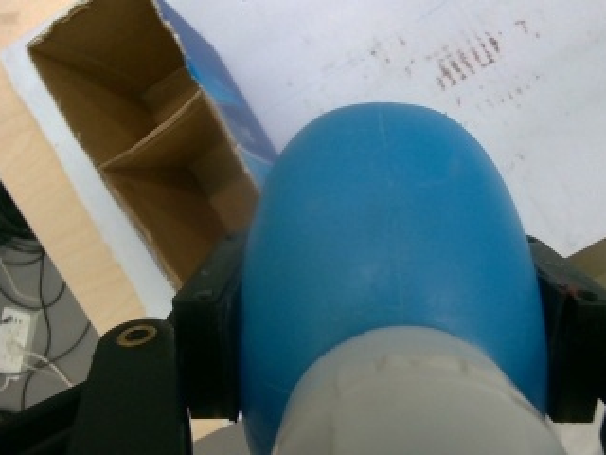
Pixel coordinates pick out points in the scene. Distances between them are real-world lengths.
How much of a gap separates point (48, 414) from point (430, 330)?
0.209ft

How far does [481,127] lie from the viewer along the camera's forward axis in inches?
16.86

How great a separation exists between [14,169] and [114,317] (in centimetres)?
22.2

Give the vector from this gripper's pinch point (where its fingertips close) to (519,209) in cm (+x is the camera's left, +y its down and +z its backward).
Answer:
(-22.0, -2.7, -32.2)

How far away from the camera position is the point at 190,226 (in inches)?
15.58

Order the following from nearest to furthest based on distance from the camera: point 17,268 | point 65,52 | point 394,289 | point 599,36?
point 394,289 → point 65,52 → point 599,36 → point 17,268

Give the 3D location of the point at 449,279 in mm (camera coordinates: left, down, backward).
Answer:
(-26, 9, -70)

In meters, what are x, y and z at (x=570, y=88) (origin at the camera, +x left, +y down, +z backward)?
(-0.284, -0.148, -0.411)

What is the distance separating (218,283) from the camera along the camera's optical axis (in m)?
0.082

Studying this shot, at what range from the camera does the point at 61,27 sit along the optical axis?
1.055 feet

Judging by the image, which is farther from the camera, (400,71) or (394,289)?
(400,71)

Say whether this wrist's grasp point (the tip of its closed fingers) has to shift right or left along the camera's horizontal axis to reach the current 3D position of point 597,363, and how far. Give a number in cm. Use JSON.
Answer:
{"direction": "right", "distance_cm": 3.6}

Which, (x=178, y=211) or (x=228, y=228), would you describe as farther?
(x=228, y=228)

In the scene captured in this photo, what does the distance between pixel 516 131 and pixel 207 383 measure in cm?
44.5

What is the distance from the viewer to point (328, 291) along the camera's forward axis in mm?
71

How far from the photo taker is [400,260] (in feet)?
0.231

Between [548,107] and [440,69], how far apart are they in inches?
4.81

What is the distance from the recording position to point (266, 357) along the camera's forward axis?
7.4 centimetres

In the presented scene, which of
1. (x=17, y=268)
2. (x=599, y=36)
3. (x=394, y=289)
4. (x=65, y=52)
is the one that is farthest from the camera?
(x=17, y=268)

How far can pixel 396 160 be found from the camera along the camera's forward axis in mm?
81

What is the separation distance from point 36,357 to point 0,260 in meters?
0.320

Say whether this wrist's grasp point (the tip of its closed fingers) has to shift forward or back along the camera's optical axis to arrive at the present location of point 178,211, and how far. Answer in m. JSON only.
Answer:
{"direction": "forward", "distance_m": 0.282}

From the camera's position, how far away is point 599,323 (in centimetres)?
7.1

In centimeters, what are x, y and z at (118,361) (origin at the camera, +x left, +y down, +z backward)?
(2.9, 2.1, -6.7)

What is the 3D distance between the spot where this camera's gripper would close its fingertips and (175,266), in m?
0.251

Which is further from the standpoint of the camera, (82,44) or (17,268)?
(17,268)

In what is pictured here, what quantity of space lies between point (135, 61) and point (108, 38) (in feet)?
0.171
